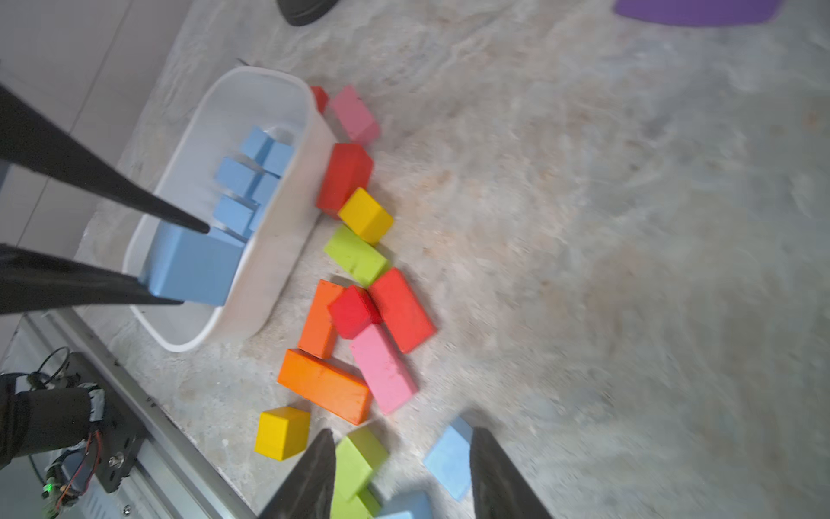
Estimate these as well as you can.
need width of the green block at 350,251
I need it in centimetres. I'd say 3.0 centimetres.
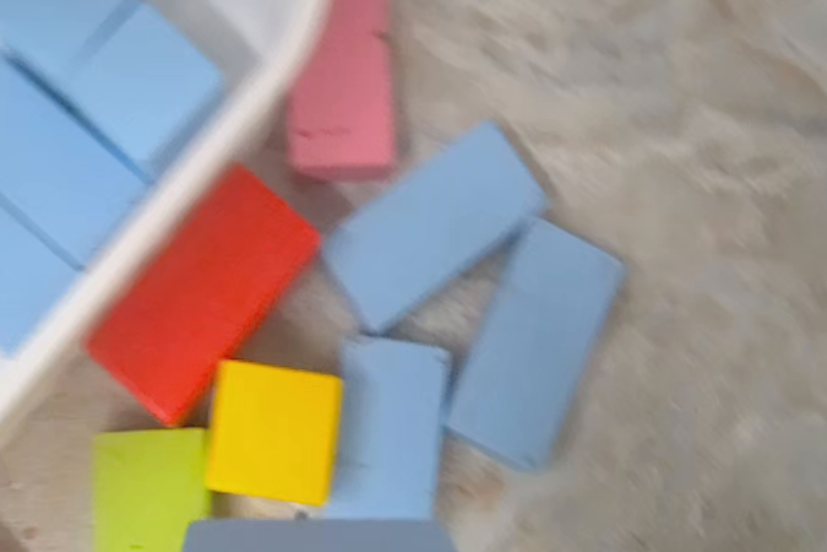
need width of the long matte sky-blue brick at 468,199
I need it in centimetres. I'd say 3.0 centimetres.
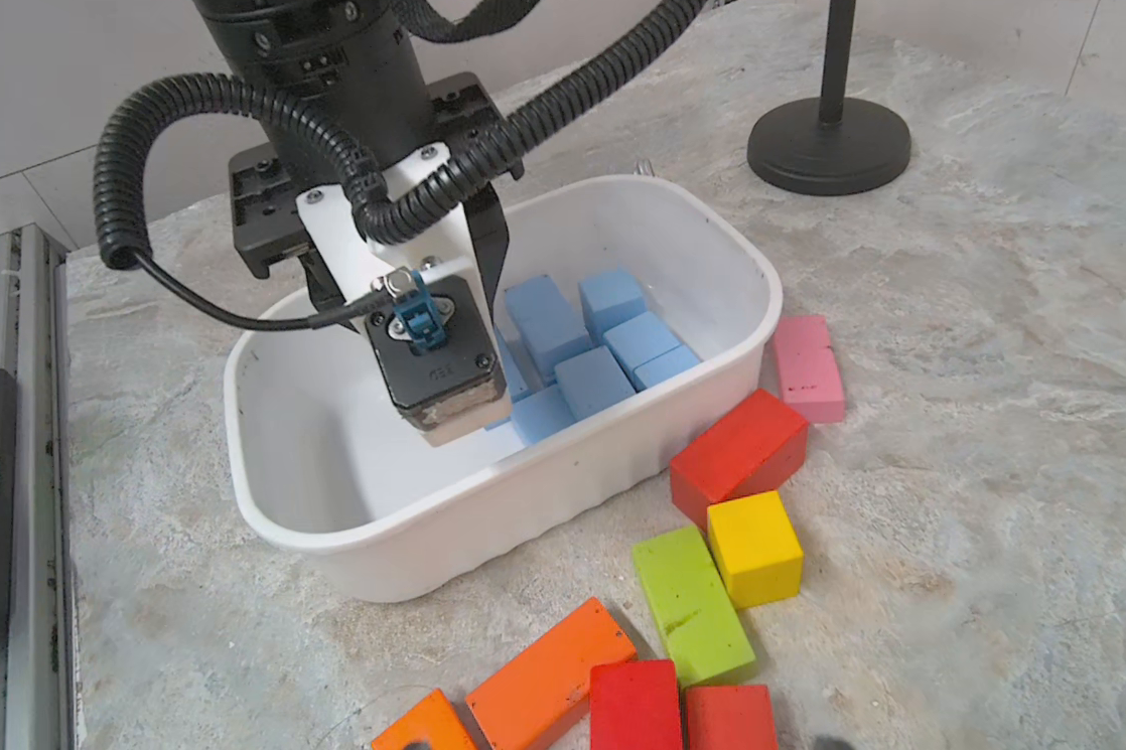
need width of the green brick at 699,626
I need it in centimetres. I'd say 3.0 centimetres.
